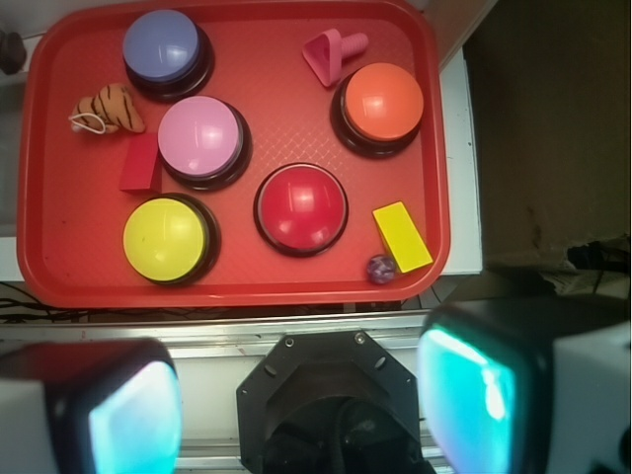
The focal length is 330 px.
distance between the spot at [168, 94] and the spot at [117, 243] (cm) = 14.9
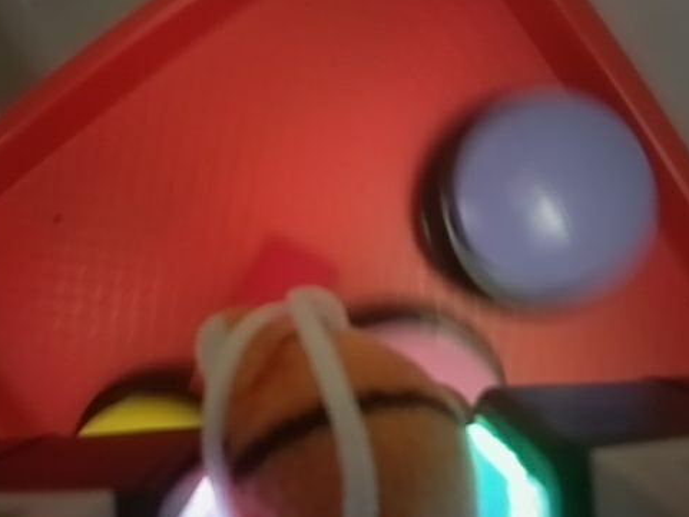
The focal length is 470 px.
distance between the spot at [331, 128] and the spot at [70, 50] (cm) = 11.1
